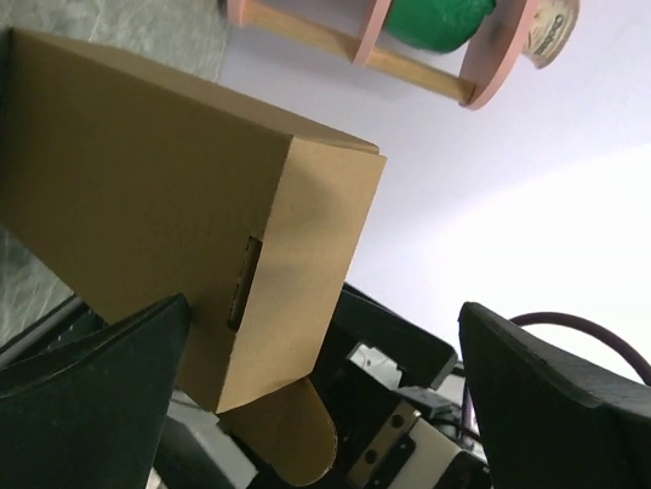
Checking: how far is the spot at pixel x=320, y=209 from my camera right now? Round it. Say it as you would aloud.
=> Fifteen centimetres.
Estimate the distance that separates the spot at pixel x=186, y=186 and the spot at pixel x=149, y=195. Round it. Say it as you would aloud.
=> Two centimetres.
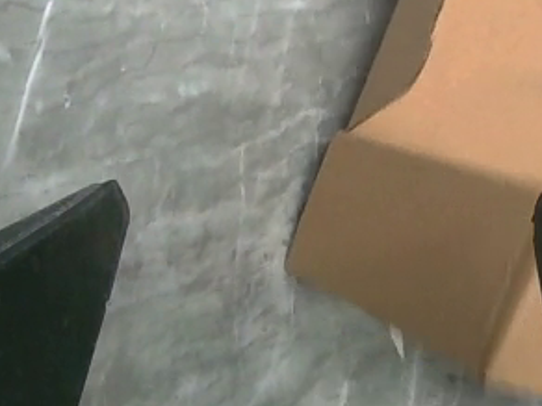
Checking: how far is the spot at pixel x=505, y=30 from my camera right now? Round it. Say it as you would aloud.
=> Twenty-eight centimetres.
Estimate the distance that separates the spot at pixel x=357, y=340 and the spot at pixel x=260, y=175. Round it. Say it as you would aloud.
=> Seven centimetres.
